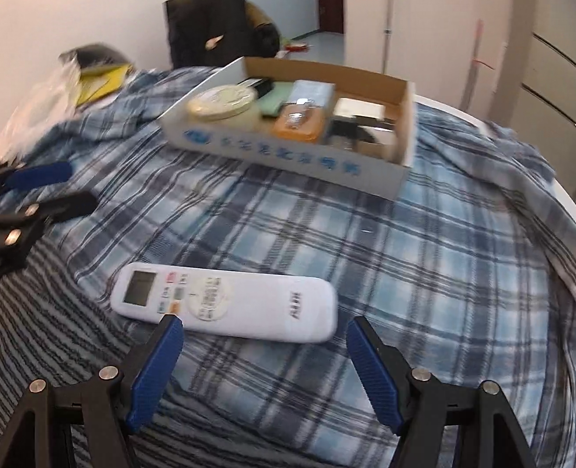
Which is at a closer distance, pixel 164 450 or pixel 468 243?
pixel 164 450

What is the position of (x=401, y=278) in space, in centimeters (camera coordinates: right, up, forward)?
(7.8, -2.9, 17.2)

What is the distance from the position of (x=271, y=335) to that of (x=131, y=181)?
21.2 centimetres

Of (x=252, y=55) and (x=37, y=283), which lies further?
(x=252, y=55)

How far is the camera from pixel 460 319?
15.1cm

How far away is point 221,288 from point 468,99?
147.2 cm

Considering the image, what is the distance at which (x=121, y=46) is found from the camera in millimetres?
1191

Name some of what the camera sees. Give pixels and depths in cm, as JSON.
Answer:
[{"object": "white air-conditioner remote", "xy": [228, 302], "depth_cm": 14.7}, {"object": "plaid cloth", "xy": [395, 262], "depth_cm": 17.9}]

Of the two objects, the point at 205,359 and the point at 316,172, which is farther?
the point at 316,172

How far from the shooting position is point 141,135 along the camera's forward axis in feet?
0.983

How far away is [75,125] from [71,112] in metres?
0.071

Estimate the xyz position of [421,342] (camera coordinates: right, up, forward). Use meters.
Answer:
(0.085, -0.066, 0.144)

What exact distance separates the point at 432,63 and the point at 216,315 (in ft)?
5.467

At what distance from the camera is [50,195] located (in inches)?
9.28

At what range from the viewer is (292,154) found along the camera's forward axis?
0.704 feet

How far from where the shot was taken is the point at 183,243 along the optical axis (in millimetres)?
192

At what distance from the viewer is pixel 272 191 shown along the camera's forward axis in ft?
0.725

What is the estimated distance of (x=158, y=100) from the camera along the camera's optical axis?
320 mm
